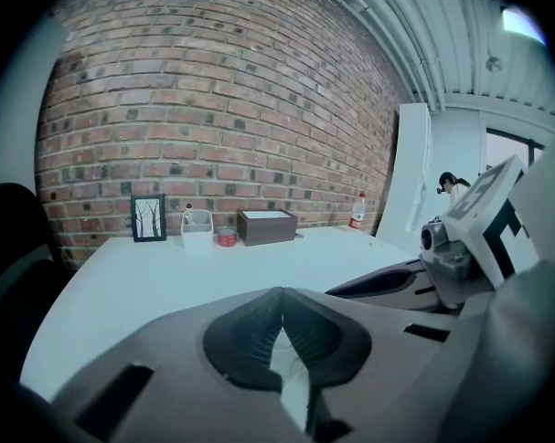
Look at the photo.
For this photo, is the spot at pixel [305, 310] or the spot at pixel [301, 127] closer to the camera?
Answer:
the spot at pixel [305, 310]
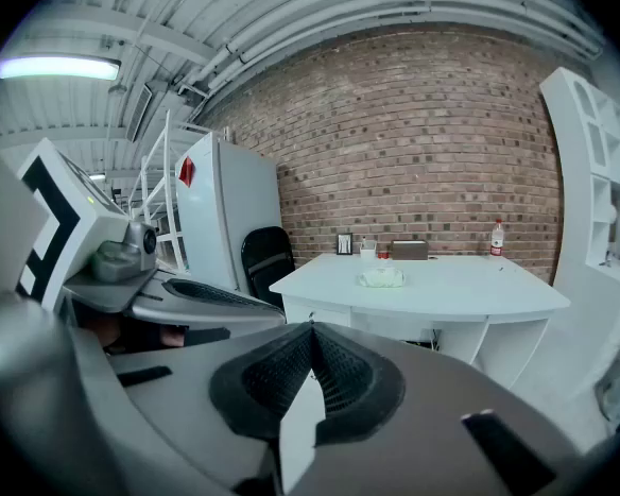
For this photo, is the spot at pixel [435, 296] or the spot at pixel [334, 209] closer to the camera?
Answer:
the spot at pixel [435, 296]
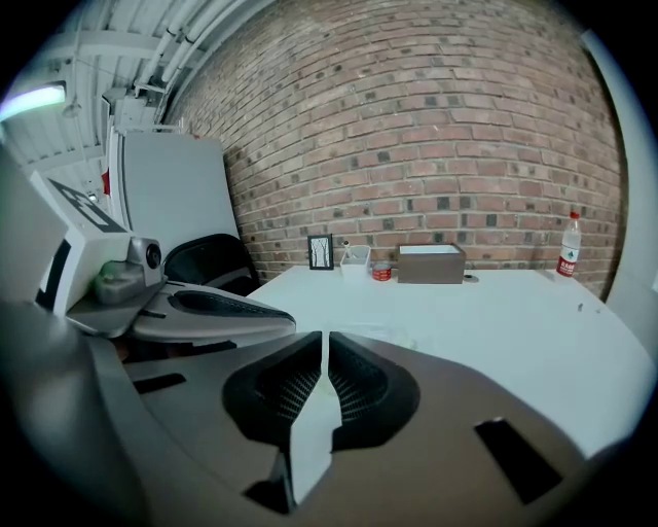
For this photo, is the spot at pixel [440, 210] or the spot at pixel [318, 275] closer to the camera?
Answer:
the spot at pixel [440, 210]
